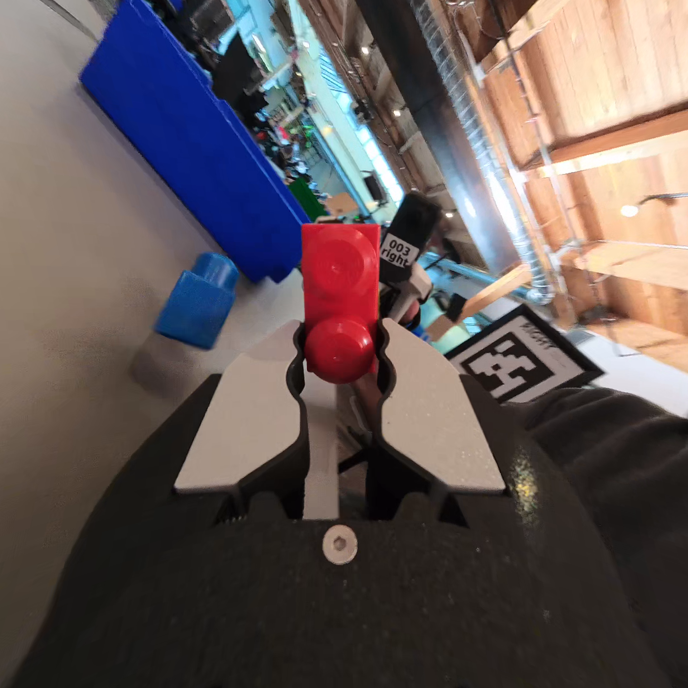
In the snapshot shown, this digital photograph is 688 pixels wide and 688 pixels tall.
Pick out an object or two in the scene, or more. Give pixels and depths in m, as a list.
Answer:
- table (74, 261): 0.167 m
- bin (185, 148): 0.325 m

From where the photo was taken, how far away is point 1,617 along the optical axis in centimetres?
8.1

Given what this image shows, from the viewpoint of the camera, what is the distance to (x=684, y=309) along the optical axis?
10.369 ft

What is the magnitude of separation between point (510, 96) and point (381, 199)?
2.330 m

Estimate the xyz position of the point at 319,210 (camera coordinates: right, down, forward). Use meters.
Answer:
(-0.145, -0.782, 1.686)

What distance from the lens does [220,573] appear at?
46 millimetres

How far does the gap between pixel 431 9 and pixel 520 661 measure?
167.01 inches

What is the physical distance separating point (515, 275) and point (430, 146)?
210.6cm

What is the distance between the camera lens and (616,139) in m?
2.536

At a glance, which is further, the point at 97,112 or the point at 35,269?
the point at 97,112

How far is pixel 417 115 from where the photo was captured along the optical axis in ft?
11.996

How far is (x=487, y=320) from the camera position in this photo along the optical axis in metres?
4.977

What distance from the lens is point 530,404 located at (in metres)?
0.466

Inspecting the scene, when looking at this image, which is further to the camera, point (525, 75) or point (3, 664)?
point (525, 75)

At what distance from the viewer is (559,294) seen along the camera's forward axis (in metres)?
4.138

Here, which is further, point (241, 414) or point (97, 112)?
point (97, 112)

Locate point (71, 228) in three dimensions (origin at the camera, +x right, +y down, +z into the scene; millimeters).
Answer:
(-168, -71, 178)

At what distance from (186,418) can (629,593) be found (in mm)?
385
